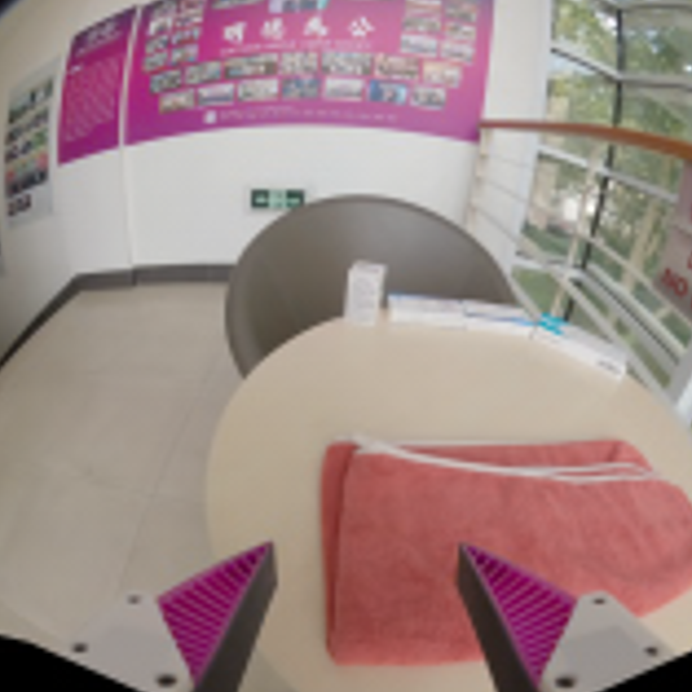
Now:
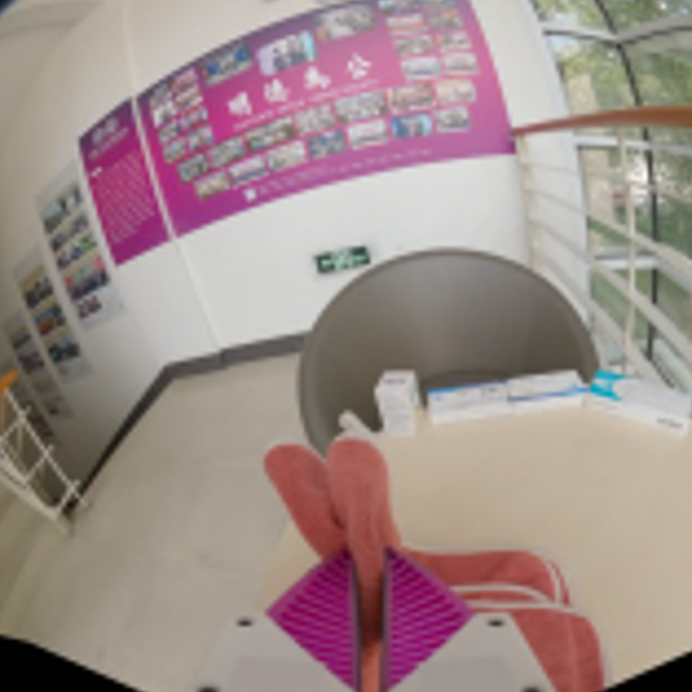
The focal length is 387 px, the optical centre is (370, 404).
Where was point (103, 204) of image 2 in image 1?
[68, 102]
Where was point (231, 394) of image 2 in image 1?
[134, 313]
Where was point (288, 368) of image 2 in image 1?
[198, 295]
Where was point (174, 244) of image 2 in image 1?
[119, 152]
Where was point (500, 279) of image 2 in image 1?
[442, 239]
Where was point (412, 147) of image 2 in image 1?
[380, 111]
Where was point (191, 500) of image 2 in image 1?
[81, 412]
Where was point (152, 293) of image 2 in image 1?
[83, 198]
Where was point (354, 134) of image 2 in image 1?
[331, 86]
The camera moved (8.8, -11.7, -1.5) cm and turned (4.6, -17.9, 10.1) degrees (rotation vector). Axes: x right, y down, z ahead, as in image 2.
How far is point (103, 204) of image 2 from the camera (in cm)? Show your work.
In image 1: (68, 102)
Lens distortion: too large to triangulate
Depth by eye ≈ 206.4 cm
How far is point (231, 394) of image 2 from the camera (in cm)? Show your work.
In image 1: (134, 313)
Lens distortion: too large to triangulate
Depth by eye ≈ 244.2 cm
